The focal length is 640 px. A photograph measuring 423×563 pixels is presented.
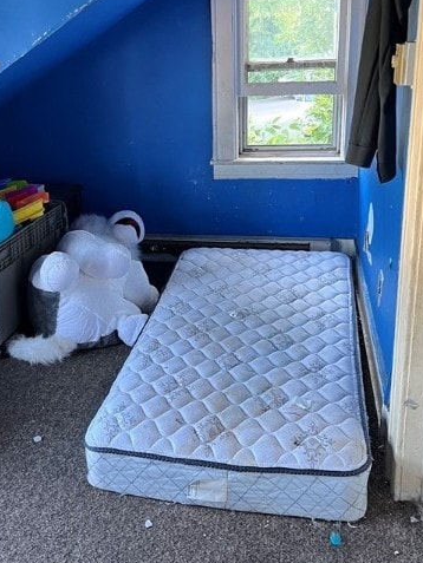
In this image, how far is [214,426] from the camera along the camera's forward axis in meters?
1.89

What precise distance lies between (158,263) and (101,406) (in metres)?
1.49

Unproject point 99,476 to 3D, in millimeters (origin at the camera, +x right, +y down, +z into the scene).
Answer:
(-327, 569, 1866)

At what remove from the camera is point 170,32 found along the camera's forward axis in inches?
123

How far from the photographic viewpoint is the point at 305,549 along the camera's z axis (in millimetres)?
1713

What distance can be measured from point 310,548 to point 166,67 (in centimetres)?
236

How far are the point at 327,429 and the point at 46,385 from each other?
1.11 meters

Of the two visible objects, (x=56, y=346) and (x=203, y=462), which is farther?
(x=56, y=346)

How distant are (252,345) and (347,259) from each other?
960mm

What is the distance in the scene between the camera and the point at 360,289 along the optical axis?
2.97 metres

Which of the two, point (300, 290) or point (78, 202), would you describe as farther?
point (78, 202)

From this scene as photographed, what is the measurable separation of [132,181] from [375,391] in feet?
5.76

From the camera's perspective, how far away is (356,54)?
10.1ft

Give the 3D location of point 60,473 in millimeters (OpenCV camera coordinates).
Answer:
(-466, 594, 1962)

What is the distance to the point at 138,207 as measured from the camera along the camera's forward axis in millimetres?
3469

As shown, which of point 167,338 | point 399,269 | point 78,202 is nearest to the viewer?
point 399,269

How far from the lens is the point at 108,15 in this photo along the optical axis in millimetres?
2562

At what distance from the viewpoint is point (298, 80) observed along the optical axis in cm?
319

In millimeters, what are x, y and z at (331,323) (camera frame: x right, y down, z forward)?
(465, 164, 2536)

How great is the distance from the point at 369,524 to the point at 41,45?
189 cm

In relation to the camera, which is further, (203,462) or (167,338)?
(167,338)

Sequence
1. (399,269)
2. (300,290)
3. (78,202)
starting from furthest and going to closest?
(78,202), (300,290), (399,269)

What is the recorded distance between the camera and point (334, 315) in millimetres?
2603
